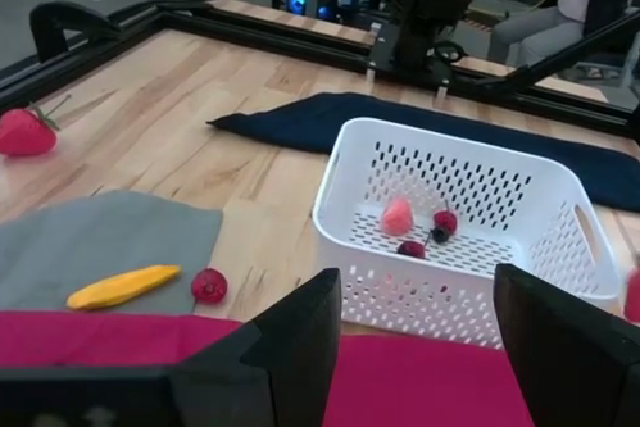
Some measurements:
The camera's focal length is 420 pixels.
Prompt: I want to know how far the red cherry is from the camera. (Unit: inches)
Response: ~11.0 inches

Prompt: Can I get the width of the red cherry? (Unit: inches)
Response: ~0.9 inches

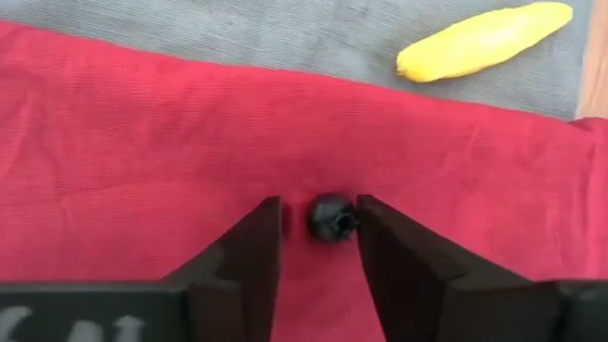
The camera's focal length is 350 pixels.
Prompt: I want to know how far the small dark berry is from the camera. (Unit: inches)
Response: ~4.0 inches

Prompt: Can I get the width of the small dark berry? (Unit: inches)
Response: ~0.5 inches

